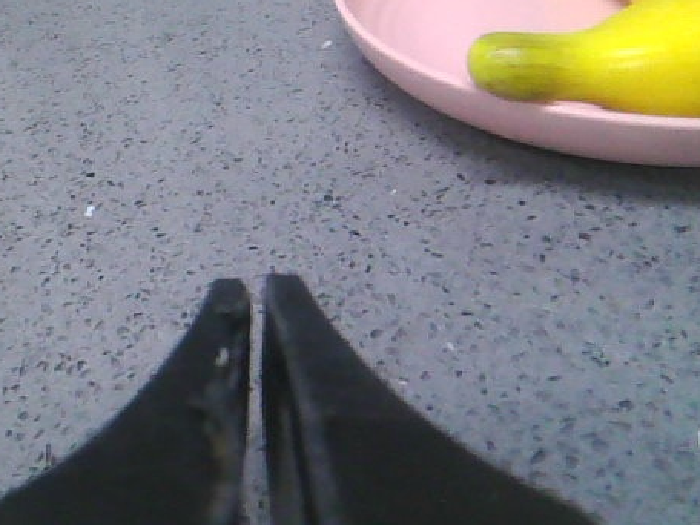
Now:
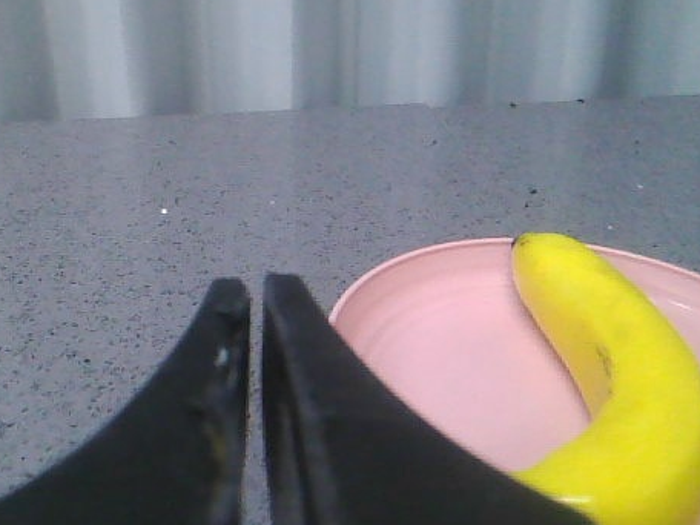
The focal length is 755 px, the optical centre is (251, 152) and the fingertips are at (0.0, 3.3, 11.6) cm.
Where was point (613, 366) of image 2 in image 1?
out of view
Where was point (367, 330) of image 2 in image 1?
out of view
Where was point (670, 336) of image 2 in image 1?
out of view
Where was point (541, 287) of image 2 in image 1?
out of view
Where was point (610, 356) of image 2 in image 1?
out of view
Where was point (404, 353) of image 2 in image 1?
[420, 9]
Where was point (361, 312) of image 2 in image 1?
out of view
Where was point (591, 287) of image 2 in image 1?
out of view
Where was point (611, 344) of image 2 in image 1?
out of view
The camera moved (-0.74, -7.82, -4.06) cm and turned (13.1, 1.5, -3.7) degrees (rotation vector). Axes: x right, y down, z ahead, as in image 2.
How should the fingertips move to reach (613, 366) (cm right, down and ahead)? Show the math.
Same point in image 1: out of view, so can't triangulate
Estimated depth ≈ 28.1 cm
Right of the camera ≈ 13.3 cm
Down from the camera ≈ 7.9 cm
From the fingertips = (right, down, depth) - fingertips = (13.3, 7.9, 28.1) - (0.0, 3.3, 11.6) = (13.3, 4.6, 16.5) cm
Would the fingertips close on that exact spot? no
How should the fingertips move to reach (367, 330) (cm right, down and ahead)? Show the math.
Same point in image 1: out of view, so can't triangulate
Estimated depth ≈ 35.4 cm
Right of the camera = (x - centre x) · depth / focal length = (367 - 251) · 35.4 / 755 = 5.4 cm
Down from the camera = (y - centre y) · depth / focal length = (330 - 152) · 35.4 / 755 = 8.3 cm
From the fingertips = (right, down, depth) - fingertips = (5.4, 8.3, 35.4) - (0.0, 3.3, 11.6) = (5.4, 5.0, 23.8) cm
Would the fingertips close on that exact spot? no
